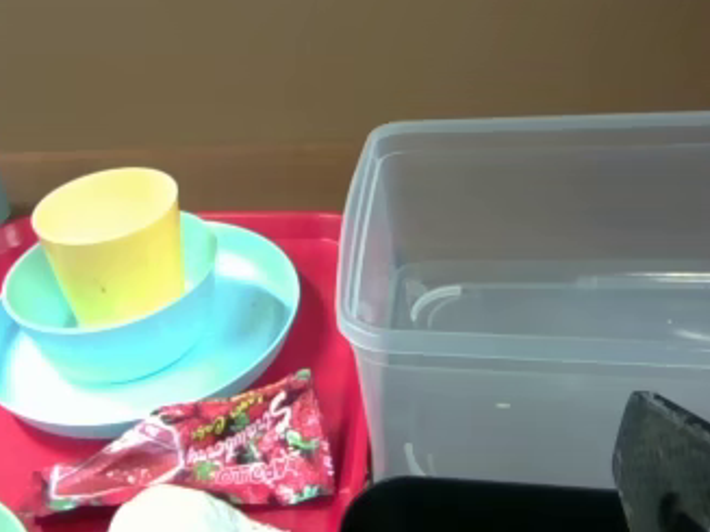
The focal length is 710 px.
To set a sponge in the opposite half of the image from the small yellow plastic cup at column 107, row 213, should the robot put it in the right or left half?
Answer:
Right.
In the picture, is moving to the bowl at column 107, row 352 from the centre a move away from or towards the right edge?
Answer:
Away from.
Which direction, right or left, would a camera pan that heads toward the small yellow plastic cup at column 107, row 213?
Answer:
Left.
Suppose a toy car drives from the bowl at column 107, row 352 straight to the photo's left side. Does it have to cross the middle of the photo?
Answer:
No.
